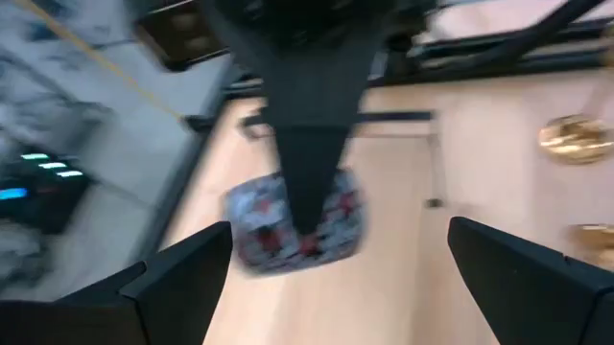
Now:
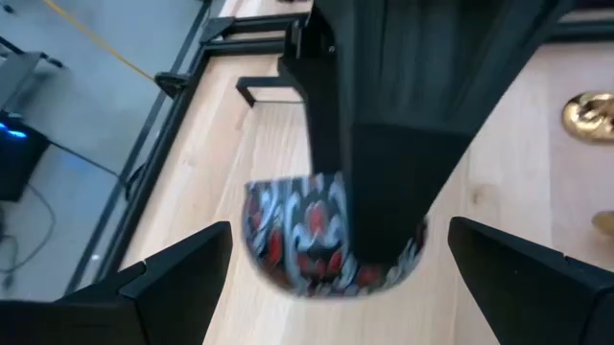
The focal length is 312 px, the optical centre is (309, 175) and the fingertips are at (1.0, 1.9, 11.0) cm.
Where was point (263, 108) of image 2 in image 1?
[262, 141]
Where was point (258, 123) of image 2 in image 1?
[260, 153]
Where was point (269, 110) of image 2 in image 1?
[266, 143]
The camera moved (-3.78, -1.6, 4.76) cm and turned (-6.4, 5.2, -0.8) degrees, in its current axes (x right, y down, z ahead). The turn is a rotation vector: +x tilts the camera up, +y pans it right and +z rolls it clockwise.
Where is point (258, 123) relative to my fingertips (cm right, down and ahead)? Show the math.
In image 1: (260, 153)
Lens distortion: small
With the camera's turn undone = (260, 153) rotated by (6.4, -5.2, 0.8) degrees = (230, 116)
Disparity in x = 230 − 258 = -28 px
Pixels from centre = 230 − 309 = -79 px
Depth = (focal length × move right − pixels from centre × move ahead) ÷ disparity = (312 × (-3.78) − (-79) × 4.76) ÷ (-28) = (-1179.36 − (-376.04)) ÷ (-28) = -803.32 ÷ (-28) = 28.7 cm
Right of the camera = (x − centre x) × depth ÷ focal length = (258 − 309) × 28.7 ÷ 312 = -4.7 cm
Down from the camera = (y − centre y) × depth ÷ focal length = (123 − 175) × 28.7 ÷ 312 = -4.8 cm
Offset = (right, down, depth) − fingertips = (-4.7, -4.8, 28.7) − (1.0, 1.9, 11.0) = (-5.7, -6.7, 17.7) cm
Would closing now pinch that exact spot? no
